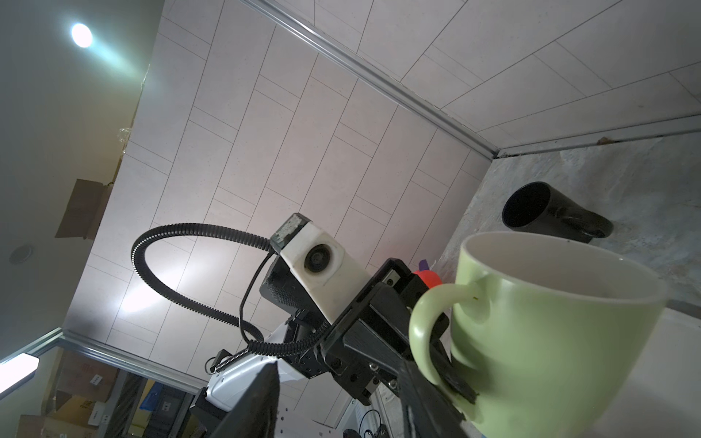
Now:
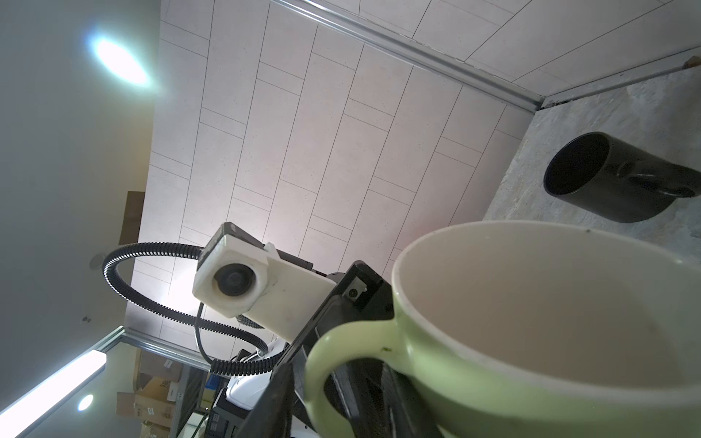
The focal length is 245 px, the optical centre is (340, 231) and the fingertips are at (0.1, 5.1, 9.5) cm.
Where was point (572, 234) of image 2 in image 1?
[559, 243]
